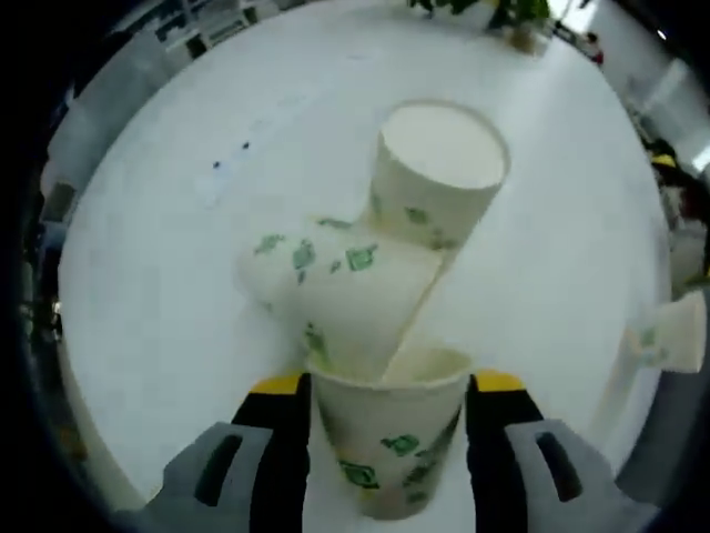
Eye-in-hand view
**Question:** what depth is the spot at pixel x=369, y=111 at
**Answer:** 18.6 cm

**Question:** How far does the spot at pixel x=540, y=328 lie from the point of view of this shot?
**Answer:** 14.0 cm

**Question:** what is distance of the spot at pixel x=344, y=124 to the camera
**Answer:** 18.1 cm

